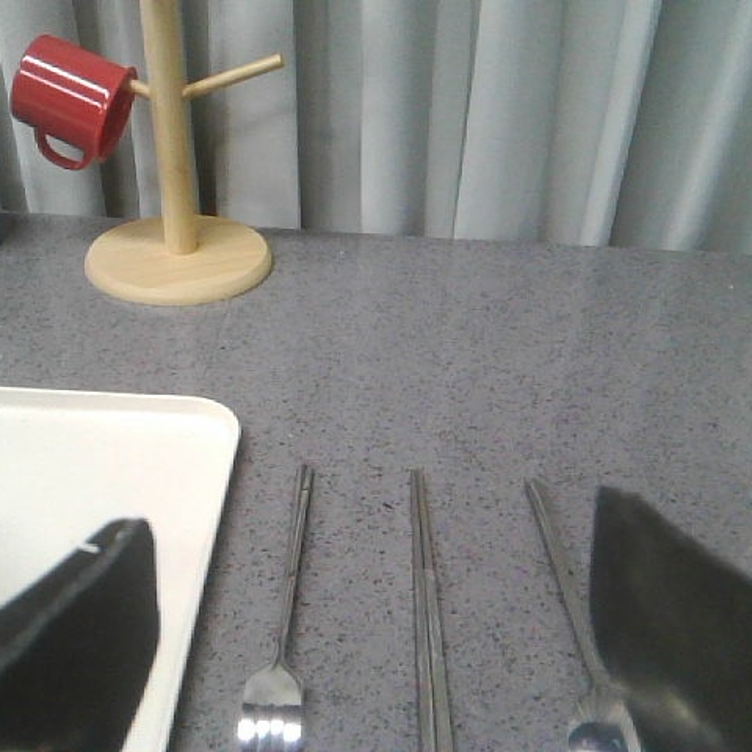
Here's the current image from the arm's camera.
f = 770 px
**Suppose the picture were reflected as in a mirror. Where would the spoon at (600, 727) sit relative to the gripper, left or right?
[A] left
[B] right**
[A] left

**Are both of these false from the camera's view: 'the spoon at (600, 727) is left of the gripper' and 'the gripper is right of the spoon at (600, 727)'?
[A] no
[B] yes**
[B] yes

